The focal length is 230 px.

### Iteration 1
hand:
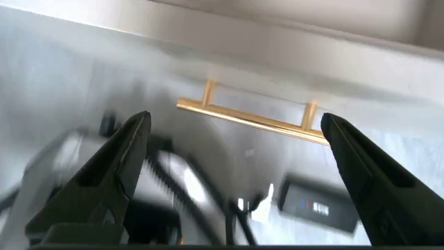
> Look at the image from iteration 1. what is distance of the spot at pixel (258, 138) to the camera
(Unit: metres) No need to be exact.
The spot at pixel (258, 138) lies at roughly 0.66m from the camera.

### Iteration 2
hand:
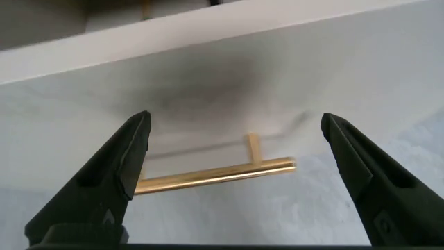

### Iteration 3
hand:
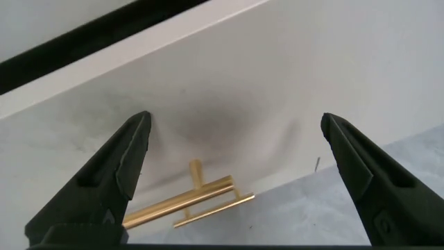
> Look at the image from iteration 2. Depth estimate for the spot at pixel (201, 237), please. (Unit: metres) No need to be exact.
The depth at the spot at pixel (201, 237) is 0.61m.
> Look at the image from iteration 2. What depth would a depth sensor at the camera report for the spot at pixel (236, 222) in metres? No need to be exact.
Measured from the camera, the spot at pixel (236, 222) is 0.60m away.
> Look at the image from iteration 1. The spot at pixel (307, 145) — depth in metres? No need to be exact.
The distance from the camera to the spot at pixel (307, 145) is 0.65m.
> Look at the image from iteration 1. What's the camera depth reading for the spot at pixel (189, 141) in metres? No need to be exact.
Relative to the camera, the spot at pixel (189, 141) sits at a depth of 0.69m.
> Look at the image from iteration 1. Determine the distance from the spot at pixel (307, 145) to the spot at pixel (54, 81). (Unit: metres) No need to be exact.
The distance from the spot at pixel (307, 145) to the spot at pixel (54, 81) is 0.85m.
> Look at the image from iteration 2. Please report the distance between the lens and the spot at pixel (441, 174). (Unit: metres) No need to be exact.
The spot at pixel (441, 174) appears at a camera distance of 0.57m.
